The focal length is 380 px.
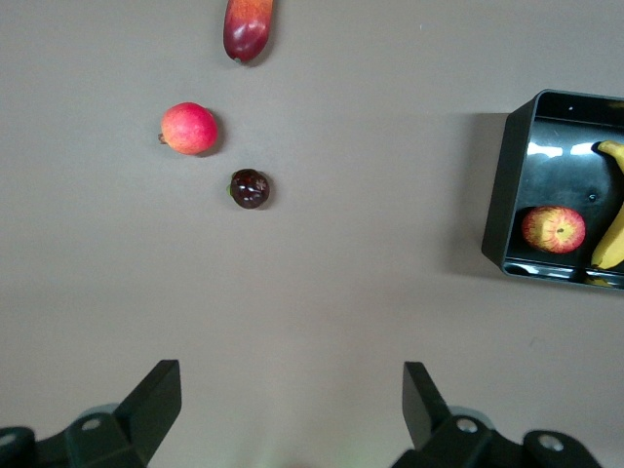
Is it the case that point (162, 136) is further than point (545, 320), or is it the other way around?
point (545, 320)

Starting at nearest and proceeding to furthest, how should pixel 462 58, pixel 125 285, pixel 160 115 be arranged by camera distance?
pixel 462 58, pixel 160 115, pixel 125 285

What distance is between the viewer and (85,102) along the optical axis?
23.90 inches

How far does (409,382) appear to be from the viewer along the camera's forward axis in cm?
13.9

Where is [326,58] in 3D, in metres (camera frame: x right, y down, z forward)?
(0.017, -0.274, 0.574)

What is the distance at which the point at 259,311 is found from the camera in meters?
0.638

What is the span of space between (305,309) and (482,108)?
1.380ft

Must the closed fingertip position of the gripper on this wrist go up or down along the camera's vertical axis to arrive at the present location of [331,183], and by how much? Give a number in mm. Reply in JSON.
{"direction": "up", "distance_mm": 149}

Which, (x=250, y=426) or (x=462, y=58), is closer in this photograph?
(x=462, y=58)

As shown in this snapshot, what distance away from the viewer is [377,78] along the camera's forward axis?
1.883 ft

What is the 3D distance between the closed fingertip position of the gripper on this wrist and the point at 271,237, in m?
0.463

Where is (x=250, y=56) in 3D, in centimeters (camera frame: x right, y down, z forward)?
(-9.5, -26.6, 54.9)

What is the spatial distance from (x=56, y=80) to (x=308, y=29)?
0.414 meters

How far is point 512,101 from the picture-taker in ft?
1.864

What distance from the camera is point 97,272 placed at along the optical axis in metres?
0.647

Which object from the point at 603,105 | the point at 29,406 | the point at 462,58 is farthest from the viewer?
the point at 29,406

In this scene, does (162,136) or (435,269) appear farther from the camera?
(435,269)

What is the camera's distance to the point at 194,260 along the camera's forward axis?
633 mm

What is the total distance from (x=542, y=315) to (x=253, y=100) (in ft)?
1.899

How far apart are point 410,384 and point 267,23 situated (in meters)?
0.548

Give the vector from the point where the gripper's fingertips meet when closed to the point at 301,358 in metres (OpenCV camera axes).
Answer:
(-0.013, 0.143, 0.482)

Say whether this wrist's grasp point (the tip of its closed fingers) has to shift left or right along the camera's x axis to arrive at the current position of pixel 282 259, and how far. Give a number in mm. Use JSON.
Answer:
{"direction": "left", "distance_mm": 44}

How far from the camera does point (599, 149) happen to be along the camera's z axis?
1.862 ft

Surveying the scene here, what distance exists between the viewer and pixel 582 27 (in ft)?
1.799

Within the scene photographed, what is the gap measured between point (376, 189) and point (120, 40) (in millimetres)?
468

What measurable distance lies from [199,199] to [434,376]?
0.492 m

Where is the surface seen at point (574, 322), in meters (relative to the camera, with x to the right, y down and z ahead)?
(0.422, 0.137, 0.609)
